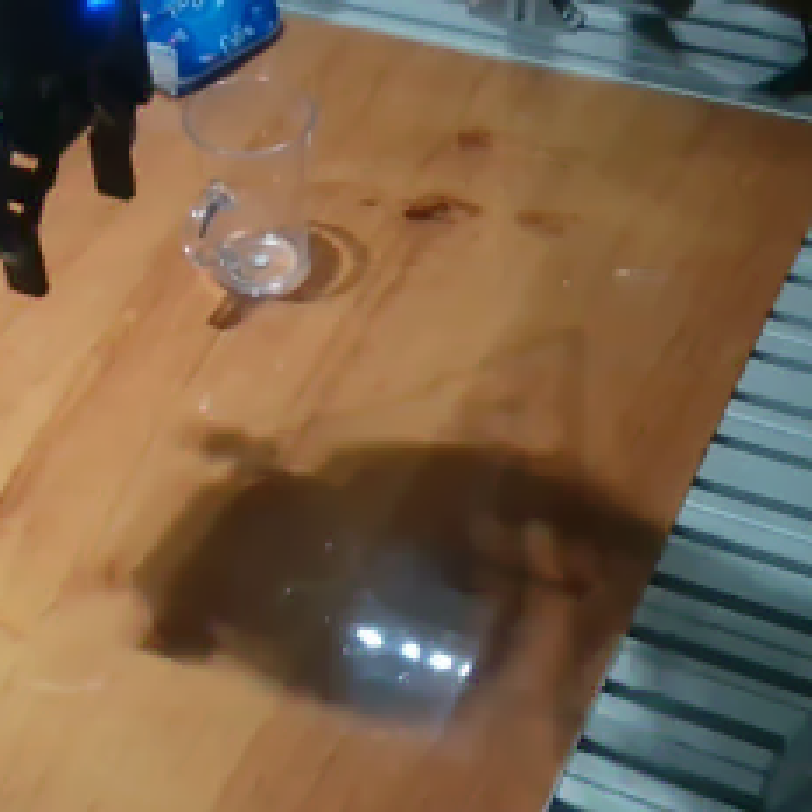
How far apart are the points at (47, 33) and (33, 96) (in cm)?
3.9
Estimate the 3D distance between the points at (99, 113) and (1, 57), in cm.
9.3
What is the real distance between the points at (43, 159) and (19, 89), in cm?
3.7
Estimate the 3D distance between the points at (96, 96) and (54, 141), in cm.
3.7
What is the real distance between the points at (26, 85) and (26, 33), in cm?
3.2
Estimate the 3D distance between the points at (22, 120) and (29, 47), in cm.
3.8
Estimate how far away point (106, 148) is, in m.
0.840
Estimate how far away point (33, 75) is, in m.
0.727
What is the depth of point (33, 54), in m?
0.720
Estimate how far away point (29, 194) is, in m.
0.768
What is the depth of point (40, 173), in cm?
76.4
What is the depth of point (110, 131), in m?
0.832
